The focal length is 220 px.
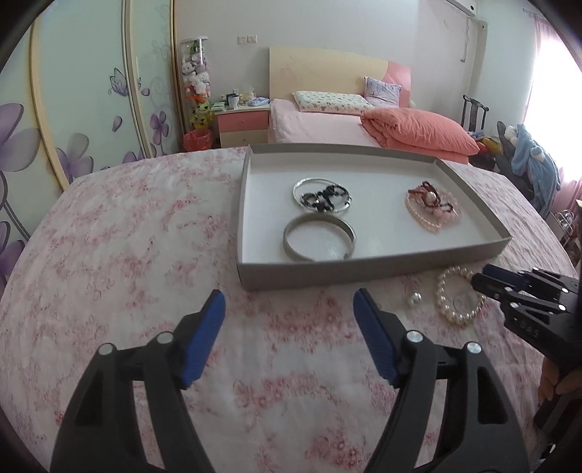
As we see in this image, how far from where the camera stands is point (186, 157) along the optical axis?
1.124 feet

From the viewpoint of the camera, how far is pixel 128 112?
939 mm

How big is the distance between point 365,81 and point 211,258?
2295 millimetres

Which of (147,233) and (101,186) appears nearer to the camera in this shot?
(147,233)

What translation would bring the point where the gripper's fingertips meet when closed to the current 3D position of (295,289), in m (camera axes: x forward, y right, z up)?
(0.044, 0.005, -0.007)

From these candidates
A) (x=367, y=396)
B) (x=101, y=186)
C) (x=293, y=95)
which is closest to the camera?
(x=367, y=396)

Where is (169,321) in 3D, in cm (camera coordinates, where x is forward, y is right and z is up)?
(14.7, -9.4, -6.5)

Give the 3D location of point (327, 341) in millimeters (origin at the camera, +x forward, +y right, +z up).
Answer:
(145, 26, -74)

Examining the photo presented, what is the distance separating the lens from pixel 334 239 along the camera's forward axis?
0.698 ft

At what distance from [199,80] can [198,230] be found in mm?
1965

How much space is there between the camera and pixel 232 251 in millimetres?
200

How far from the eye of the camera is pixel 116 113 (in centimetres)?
82.3

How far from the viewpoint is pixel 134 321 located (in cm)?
14.2

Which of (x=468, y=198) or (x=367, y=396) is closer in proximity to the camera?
(x=367, y=396)

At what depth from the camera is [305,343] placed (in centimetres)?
14.3

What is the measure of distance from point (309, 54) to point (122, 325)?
2.257 metres

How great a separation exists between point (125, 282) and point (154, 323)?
2.32 inches

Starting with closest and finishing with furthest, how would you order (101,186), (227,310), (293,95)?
(227,310) < (101,186) < (293,95)

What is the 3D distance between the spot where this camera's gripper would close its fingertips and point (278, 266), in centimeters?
2.5

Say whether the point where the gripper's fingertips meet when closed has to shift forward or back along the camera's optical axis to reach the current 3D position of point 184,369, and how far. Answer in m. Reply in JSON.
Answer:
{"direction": "back", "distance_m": 0.072}

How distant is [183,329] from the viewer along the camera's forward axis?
0.075 m

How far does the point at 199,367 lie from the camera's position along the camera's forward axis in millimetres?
68

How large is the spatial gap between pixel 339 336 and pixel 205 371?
3.84 inches

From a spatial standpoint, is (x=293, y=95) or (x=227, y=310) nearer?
(x=227, y=310)

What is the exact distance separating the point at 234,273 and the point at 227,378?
88 mm

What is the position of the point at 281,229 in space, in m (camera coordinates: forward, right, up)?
(0.220, -0.009, 0.008)

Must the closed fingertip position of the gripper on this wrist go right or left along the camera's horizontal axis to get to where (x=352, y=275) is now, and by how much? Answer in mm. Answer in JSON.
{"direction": "right", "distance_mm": 49}
